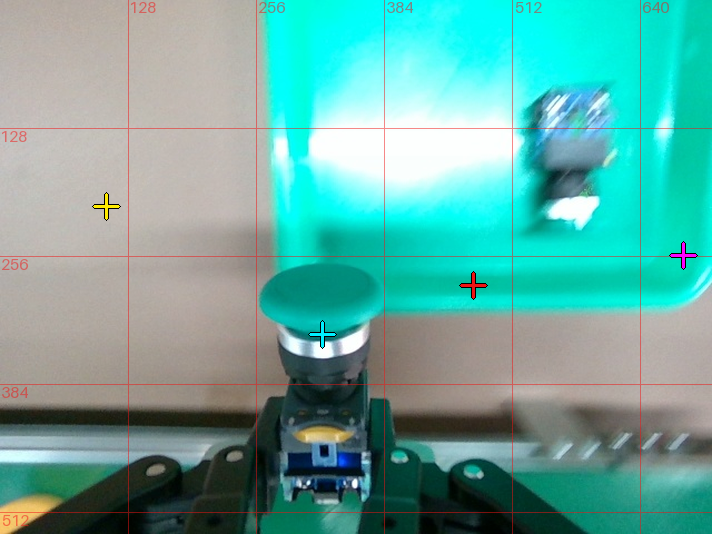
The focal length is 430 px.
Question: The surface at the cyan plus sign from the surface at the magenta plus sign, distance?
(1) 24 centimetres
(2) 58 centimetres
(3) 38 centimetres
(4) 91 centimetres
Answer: 1

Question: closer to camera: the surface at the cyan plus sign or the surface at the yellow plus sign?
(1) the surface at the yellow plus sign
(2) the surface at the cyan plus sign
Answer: 2

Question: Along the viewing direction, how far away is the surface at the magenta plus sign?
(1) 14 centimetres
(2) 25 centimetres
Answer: 2

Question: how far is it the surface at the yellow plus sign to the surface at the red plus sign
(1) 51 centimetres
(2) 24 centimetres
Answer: 2

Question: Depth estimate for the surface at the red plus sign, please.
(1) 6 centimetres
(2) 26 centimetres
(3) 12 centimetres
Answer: 2

